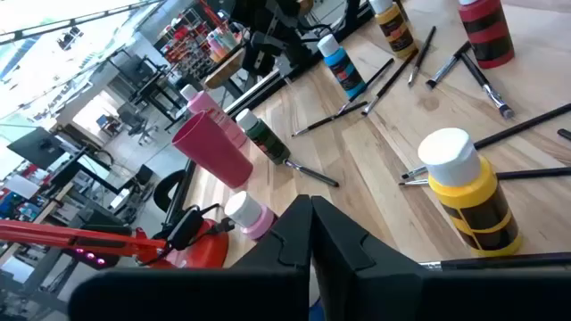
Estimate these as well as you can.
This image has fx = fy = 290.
**If the white-capped blue bottle near x=335, y=58 started tipping sideways toward the pink paint bottle near x=248, y=213, which side of the white-capped blue bottle near x=335, y=58, right or left as the camera sees it, would need a brace?**
Left.

**Does hugging the left side of the frame give more or less clearance from the white cap near x=447, y=150 than hugging the right side?**
More.

**Should a person facing the camera turn right to look at the white cap near x=447, y=150?**
No.

**Reading the image from left to right, which do you come to first, the white-capped blue bottle near x=335, y=58 or the pink paint bottle near x=248, y=213?**
The pink paint bottle.

**Consider two claims. First: the white cap near x=447, y=150 is farther from the lens than the pink paint bottle near x=248, y=213. Second: the pink paint bottle near x=248, y=213 is farther from the lens than the white cap near x=447, y=150. Which one is wrong, the second claim or the first claim?**
The first claim.

**Trimming the image from the top edge downward, which of the white cap near x=447, y=150 or the pink paint bottle near x=248, y=213 stays visible longer?**
The pink paint bottle.

